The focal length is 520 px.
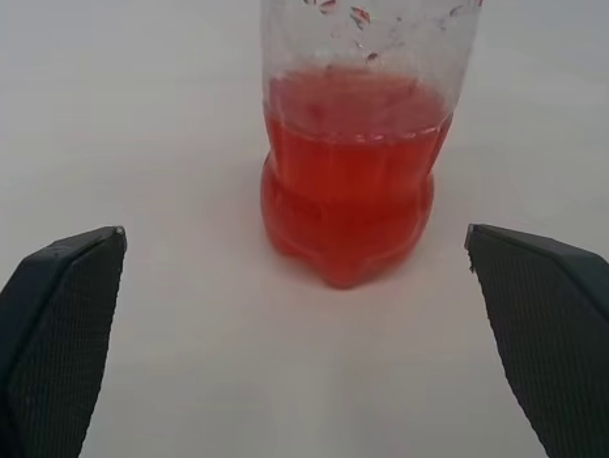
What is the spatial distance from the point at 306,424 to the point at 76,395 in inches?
3.60

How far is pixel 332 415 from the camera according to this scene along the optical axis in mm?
155

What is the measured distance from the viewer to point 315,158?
0.161 meters

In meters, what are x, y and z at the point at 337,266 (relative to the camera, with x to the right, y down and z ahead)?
(0.011, 0.013, 0.180)

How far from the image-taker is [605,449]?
71mm

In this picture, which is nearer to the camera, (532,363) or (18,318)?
(18,318)

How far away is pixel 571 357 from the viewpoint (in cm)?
7.6

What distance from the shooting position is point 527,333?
0.286 ft

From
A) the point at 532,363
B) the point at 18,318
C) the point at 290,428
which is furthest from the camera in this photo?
the point at 290,428

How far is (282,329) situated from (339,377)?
2.6 centimetres

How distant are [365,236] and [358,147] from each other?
0.109 ft

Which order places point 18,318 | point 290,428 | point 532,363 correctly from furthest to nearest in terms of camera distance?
point 290,428 → point 532,363 → point 18,318

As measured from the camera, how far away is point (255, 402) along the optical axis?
15.5 cm

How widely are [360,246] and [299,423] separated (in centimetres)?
5.9

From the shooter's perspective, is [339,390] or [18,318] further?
[339,390]

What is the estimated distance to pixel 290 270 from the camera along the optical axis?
0.652ft

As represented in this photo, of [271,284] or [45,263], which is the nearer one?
[45,263]

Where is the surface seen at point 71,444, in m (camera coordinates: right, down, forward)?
(-0.033, 0.031, 0.072)

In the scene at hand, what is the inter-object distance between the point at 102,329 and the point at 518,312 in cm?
7.0

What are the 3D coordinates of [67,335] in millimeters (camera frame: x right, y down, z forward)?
(-34, 15, 71)

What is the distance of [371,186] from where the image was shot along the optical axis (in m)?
0.166

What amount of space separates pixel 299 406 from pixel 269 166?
0.082 m

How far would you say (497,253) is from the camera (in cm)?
9.6
